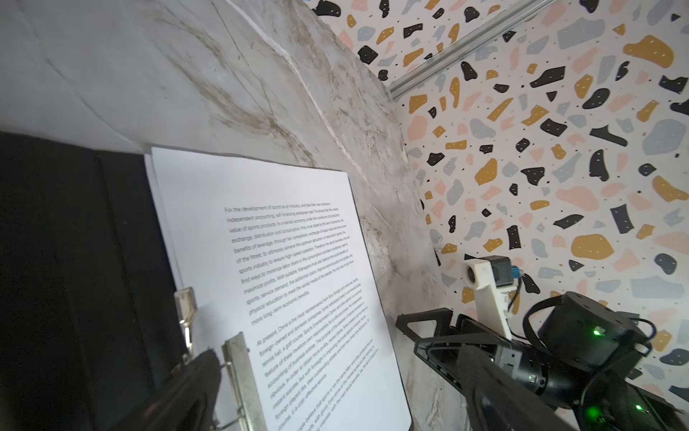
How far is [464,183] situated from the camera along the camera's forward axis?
0.611 metres

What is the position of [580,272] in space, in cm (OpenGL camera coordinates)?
(52.7, -9.2, -52.3)

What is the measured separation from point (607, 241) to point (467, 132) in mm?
356

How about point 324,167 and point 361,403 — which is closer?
point 361,403

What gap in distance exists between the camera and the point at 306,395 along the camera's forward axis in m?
0.175

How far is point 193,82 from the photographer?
164 millimetres

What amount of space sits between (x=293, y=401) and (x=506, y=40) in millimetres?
744

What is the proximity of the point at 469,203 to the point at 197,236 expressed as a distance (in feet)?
2.064

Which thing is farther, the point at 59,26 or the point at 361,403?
the point at 361,403

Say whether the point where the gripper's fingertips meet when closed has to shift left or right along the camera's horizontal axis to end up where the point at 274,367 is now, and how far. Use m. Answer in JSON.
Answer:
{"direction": "left", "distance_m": 0.042}

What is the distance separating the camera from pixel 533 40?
516mm

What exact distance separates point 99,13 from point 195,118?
0.060 meters

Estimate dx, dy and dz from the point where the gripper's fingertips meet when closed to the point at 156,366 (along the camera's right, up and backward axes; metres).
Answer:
(-0.083, -0.009, -0.016)

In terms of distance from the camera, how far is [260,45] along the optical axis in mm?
233

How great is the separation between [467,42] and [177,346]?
731 millimetres

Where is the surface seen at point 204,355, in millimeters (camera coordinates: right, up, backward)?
(-48, -43, -85)

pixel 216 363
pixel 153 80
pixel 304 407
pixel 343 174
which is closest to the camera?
pixel 216 363

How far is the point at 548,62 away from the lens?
50.9cm

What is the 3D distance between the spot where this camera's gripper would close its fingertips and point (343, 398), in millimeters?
142

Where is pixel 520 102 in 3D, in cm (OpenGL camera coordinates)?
(40.7, 26.1, -54.0)

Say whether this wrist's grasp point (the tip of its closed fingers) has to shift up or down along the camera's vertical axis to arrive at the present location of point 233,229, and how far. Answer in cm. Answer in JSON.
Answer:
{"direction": "up", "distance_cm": 4.9}

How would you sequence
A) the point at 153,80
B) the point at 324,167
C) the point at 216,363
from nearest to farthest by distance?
the point at 216,363 → the point at 153,80 → the point at 324,167

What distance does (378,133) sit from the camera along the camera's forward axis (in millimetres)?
452

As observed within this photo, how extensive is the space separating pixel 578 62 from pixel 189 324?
76.0cm

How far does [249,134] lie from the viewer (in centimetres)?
19.4

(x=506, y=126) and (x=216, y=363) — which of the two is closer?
(x=216, y=363)

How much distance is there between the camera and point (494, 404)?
0.074 m
